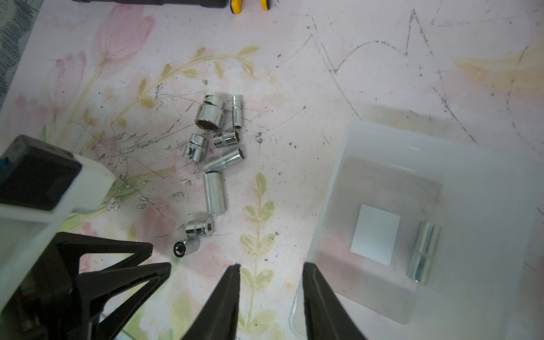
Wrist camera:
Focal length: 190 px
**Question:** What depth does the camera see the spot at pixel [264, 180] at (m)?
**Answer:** 0.223 meters from the camera.

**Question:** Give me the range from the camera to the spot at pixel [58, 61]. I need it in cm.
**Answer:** 34.6 centimeters or so.

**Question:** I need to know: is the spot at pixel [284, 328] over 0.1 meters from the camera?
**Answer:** yes

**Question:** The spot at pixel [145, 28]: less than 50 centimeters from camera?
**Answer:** yes

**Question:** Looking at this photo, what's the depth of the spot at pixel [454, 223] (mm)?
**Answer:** About 172 millimeters.

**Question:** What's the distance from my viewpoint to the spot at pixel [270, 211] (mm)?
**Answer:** Looks like 216 millimeters.

